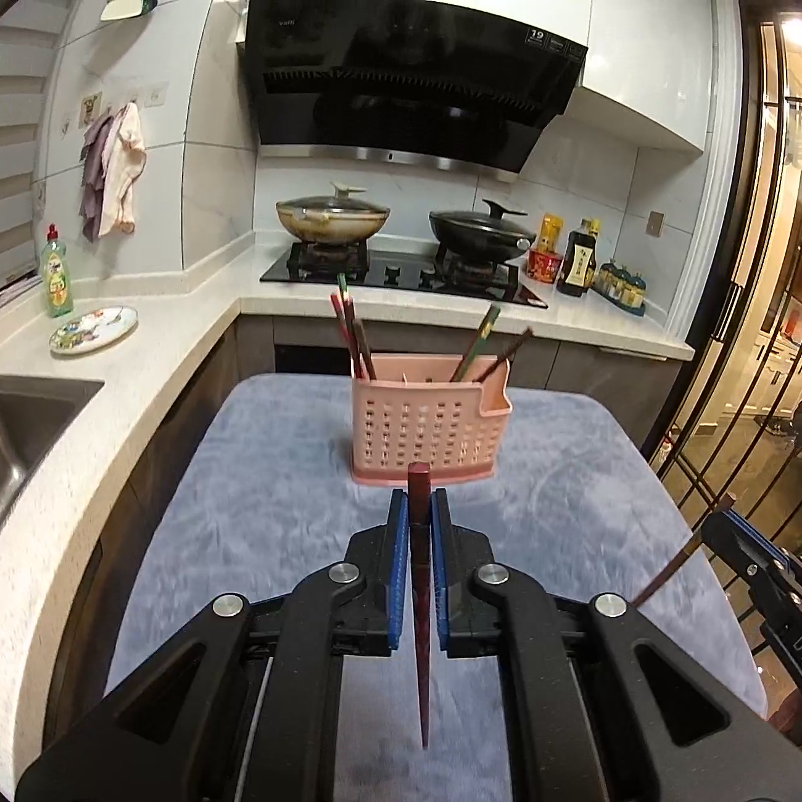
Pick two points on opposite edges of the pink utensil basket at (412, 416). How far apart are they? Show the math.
True size ≈ 18.2 cm
Edges: (352, 419), (507, 420)
Size in pixels = √((507 - 352)² + (420 - 419)²) = 155 px
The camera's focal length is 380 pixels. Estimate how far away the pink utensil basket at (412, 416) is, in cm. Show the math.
Depth = focal length × true size / size in pixels = 380 × 18.2 / 155 = 44.6 cm
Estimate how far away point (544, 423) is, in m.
0.613
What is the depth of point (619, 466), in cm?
53.8
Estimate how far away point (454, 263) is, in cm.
105.3
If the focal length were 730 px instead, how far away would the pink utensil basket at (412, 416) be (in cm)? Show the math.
Depth = focal length × true size / size in pixels = 730 × 18.2 / 155 = 85.7 cm
